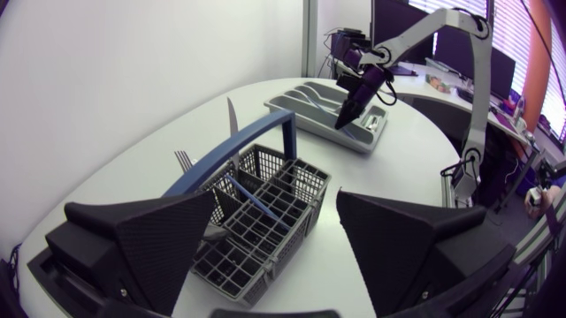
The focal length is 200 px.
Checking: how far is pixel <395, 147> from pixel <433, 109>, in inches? ~60.1 inches
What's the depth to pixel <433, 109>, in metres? ~1.454 metres
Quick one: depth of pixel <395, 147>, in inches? ~20.6 inches
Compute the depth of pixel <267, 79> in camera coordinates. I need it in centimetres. ~112.7 centimetres
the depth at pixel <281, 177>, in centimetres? ~28.3 centimetres
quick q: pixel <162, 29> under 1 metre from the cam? yes
